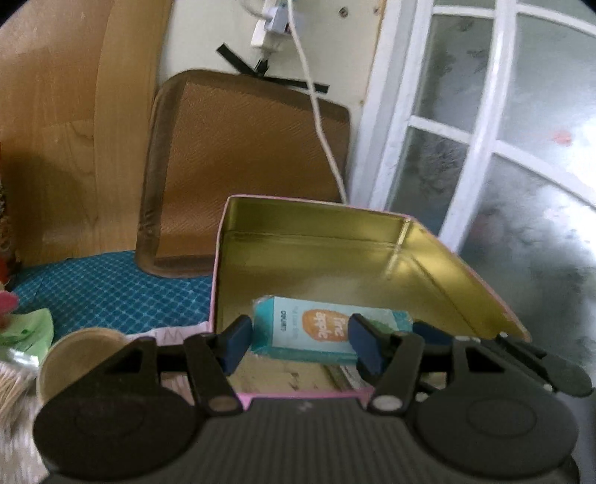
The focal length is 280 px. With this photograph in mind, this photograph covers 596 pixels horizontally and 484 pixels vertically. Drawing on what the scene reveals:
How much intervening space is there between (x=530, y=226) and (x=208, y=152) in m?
0.497

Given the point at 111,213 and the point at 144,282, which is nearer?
the point at 144,282

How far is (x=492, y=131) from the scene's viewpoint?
12.61 inches

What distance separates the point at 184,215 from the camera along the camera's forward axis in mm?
399

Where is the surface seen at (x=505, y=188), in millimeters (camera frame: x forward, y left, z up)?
(333, -309, 98)

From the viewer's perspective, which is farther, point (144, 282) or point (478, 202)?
point (478, 202)

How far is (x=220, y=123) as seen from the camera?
1.185ft

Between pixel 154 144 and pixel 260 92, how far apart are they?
180mm

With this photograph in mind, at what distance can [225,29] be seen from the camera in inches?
11.88

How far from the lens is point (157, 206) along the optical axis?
376 millimetres

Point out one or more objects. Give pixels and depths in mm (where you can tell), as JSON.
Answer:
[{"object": "teal tissue pack", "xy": [320, 331]}, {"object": "open gold-lined tin", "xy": [428, 260], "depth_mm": 397}]

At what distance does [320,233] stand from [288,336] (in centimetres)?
30.4

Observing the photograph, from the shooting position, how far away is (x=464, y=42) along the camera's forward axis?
0.335m

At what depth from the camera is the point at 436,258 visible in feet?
1.249

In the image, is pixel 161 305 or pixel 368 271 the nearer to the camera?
pixel 161 305

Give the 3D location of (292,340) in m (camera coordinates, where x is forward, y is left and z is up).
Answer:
(0.136, 0.006, -0.045)

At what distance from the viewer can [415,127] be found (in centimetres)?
48.5

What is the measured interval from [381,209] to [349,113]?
0.734 feet
